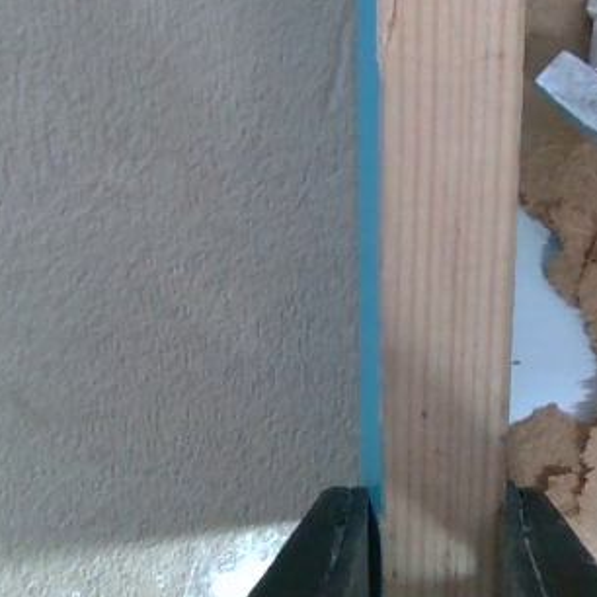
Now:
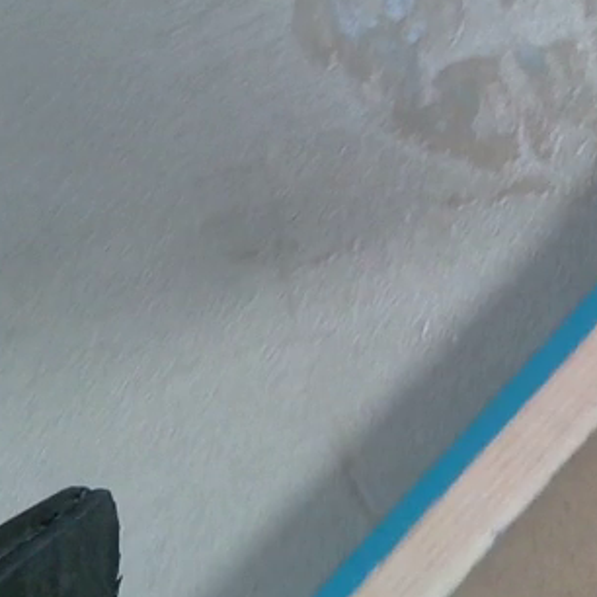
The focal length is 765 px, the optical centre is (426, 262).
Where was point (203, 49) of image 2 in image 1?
out of view
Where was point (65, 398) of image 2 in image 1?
out of view
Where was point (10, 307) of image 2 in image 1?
out of view
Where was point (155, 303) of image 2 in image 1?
out of view
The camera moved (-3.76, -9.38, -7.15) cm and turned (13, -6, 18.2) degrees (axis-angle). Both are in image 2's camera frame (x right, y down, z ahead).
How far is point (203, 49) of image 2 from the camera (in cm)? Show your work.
In image 1: out of view, so can't triangulate
Depth by eye ≈ 16.3 cm
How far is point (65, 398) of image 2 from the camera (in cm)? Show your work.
In image 1: out of view, so can't triangulate
Depth by eye ≈ 15.6 cm
